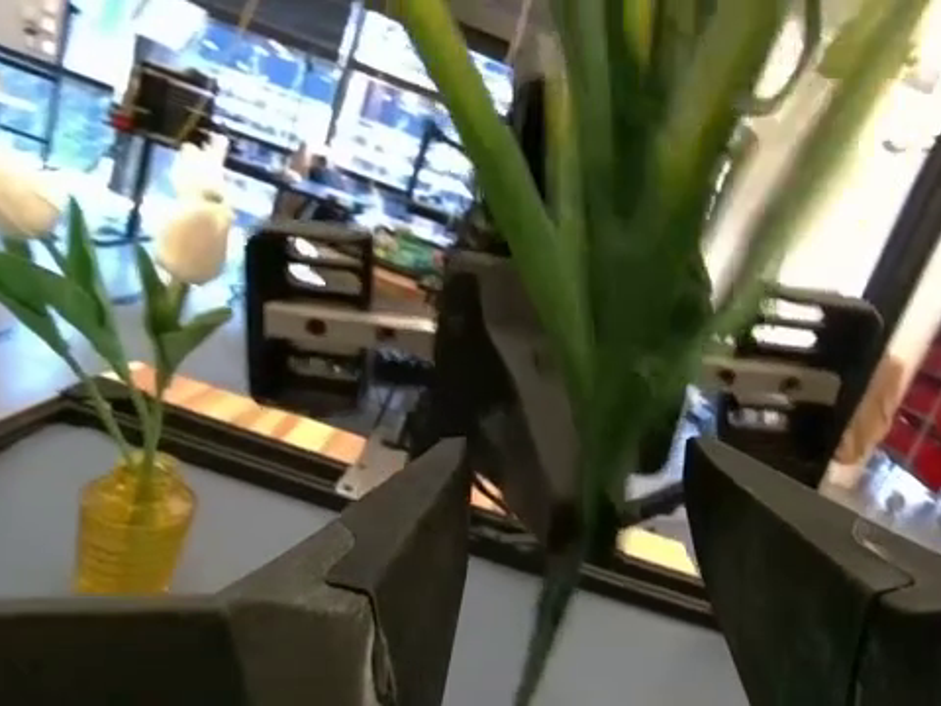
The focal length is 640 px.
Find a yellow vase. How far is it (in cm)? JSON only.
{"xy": [136, 506], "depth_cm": 43.2}
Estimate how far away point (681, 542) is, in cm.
83.9
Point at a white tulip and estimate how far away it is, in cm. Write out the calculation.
Location: (189, 242)
Endpoints: (185, 281), (200, 200)
Apparent size = √((200 - 185)² + (281 - 200)²) = 82 px
True size ≈ 4.0 cm
Depth = focal length × true size / apparent size = 640 × 4.0 / 82 = 31.2 cm
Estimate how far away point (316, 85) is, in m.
4.070
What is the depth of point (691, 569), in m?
0.772
